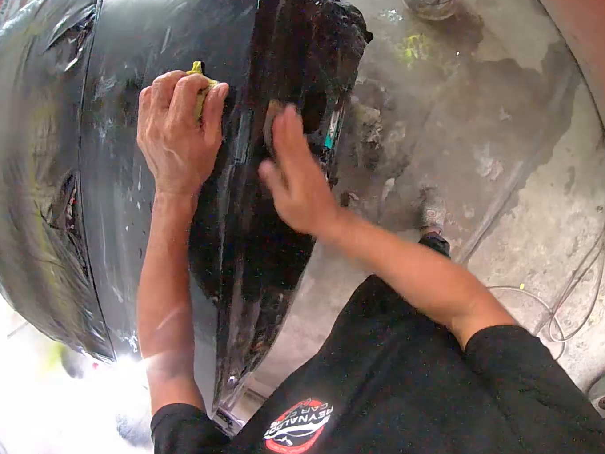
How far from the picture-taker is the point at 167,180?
0.26 metres

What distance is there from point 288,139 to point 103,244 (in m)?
0.40

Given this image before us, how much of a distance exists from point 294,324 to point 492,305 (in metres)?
1.78

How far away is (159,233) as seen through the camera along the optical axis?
0.28 m

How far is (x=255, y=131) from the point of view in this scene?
1.014 ft

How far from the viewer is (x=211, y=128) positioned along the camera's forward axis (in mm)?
258

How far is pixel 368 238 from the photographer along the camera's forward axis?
339 millimetres

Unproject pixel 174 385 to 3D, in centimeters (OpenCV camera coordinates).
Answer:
(-16.0, 18.0, 25.8)

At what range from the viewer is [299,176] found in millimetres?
342

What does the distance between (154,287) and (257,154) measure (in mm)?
197

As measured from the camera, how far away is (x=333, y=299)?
1.55 meters

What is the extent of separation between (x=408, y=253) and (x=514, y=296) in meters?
1.39

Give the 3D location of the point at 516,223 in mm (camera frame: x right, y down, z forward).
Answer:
(986, -26, 988)

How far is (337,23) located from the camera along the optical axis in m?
0.51

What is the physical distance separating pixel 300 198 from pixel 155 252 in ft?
0.62

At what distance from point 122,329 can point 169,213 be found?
468 mm

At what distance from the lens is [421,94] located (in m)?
1.01

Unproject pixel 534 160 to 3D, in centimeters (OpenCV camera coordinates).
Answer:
(100.7, -31.4, 86.4)
